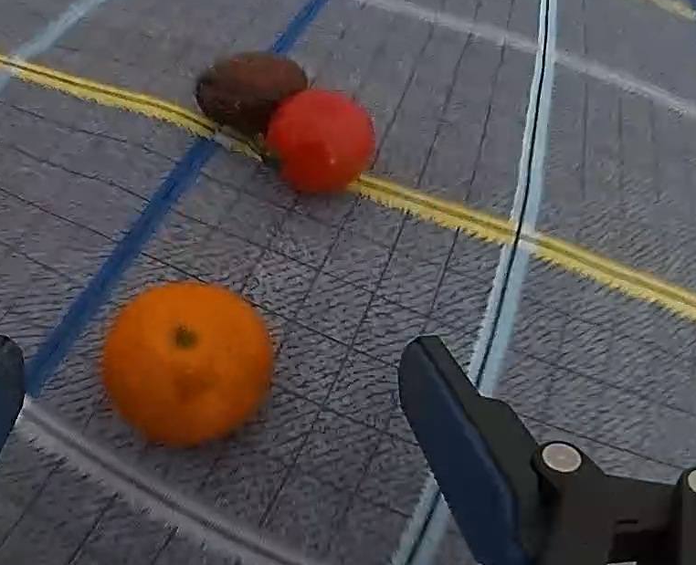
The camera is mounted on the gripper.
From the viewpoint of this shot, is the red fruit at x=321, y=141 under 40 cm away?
yes
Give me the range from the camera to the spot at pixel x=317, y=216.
16.5 cm
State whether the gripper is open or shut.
The gripper is open, with its fingers spread apart.
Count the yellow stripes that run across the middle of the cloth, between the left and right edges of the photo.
One yellow stripe
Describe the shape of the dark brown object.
It is oval, like an egg.
